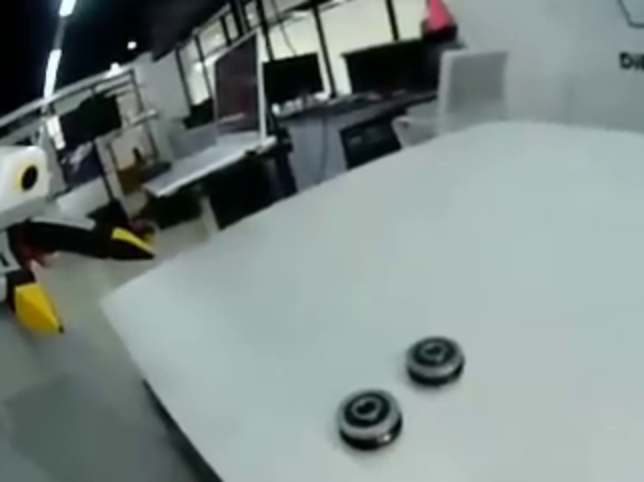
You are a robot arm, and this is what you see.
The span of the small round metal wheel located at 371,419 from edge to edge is 4.0cm.
